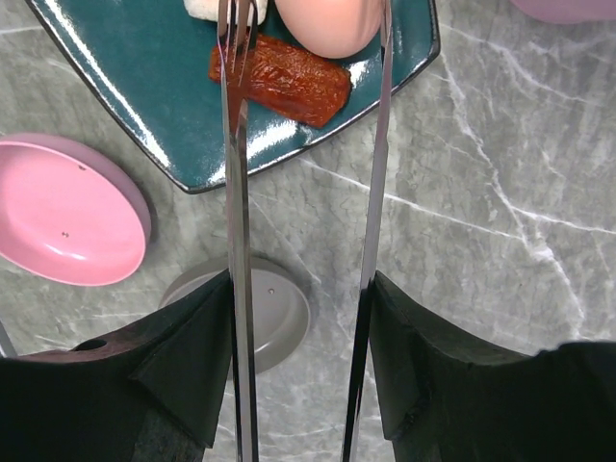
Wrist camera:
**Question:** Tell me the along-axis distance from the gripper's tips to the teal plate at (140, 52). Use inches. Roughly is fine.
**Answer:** 5

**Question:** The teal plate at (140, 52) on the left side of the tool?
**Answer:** Yes

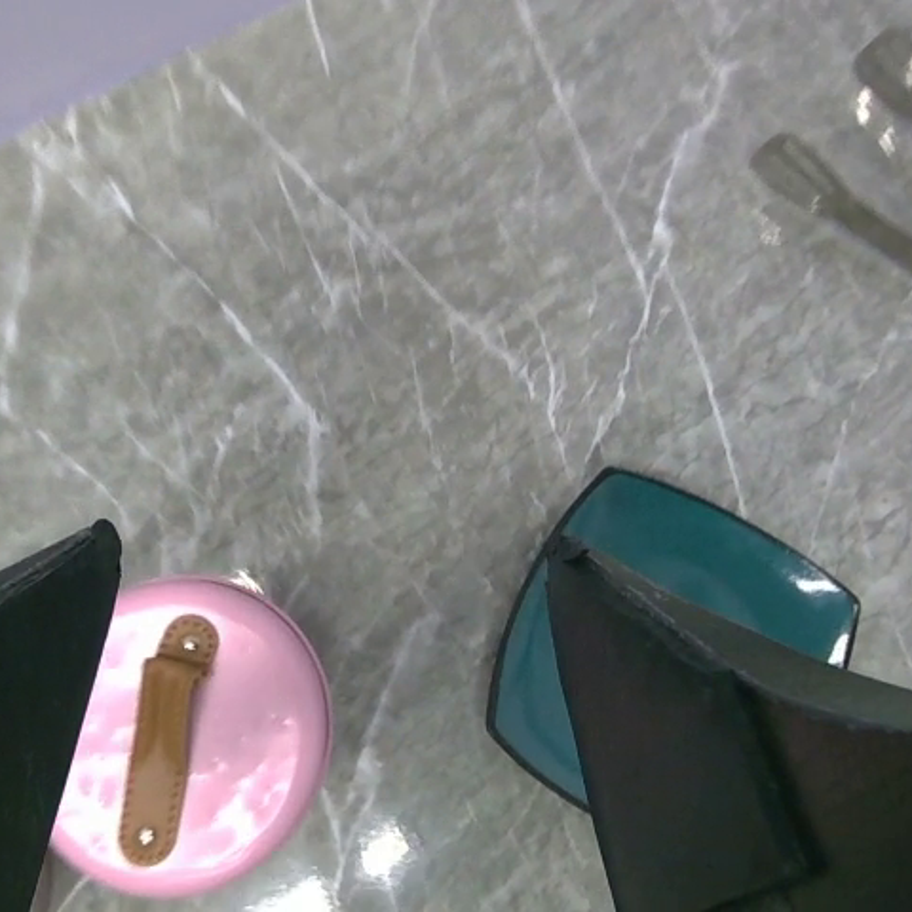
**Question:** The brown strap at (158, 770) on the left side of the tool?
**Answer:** Yes

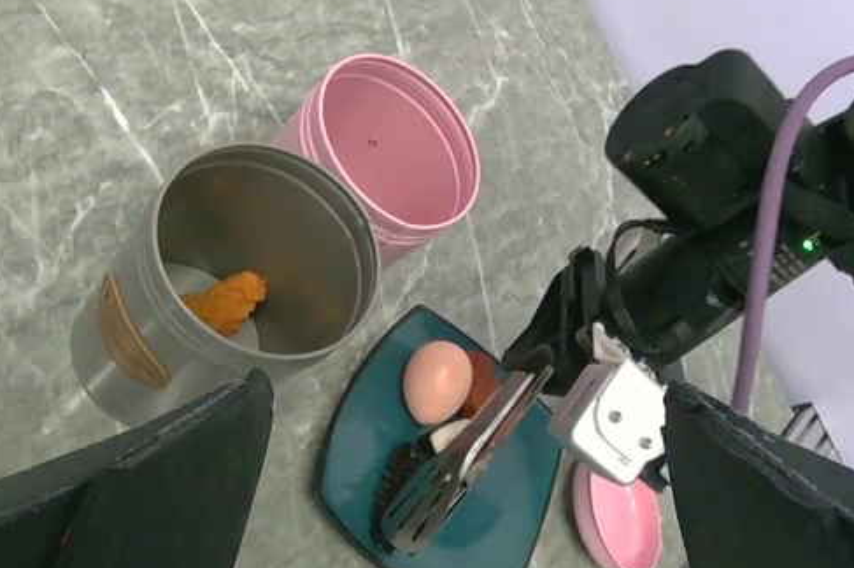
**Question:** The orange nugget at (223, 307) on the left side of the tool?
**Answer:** Yes

